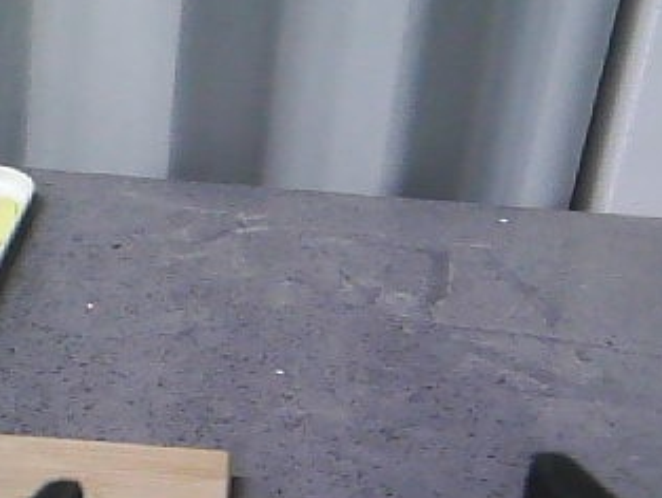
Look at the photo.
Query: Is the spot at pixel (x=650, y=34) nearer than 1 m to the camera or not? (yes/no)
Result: yes
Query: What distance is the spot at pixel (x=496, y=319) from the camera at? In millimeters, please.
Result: Close to 608 mm.
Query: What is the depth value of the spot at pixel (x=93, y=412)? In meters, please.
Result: 0.480 m.
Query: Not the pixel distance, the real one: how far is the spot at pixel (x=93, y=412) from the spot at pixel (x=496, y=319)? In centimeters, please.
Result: I'd say 24.6 cm.
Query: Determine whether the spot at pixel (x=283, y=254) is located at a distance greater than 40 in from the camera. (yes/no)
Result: no
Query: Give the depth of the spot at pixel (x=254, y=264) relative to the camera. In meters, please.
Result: Maybe 0.639 m.
